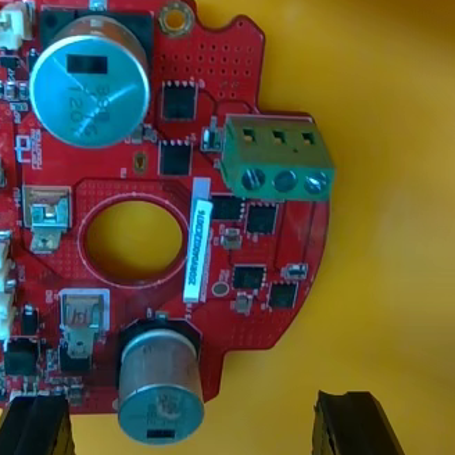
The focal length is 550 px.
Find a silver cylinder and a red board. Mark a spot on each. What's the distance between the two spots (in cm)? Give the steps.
Silver cylinder: at (160, 382), depth: about 10.0 cm
Red board: at (226, 71), depth: about 9.4 cm
Gap across the image: about 5.8 cm
Depth gap = 10.0 - 9.4 = 0.6 cm
Straight-line distance = sqrt(gap across the image^2 + depth gap^2) = sqrt(5.8^2 + 0.6^2) = 5.8 cm
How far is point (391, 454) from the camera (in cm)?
8.4
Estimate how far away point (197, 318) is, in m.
0.111
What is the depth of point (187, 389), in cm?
10.1
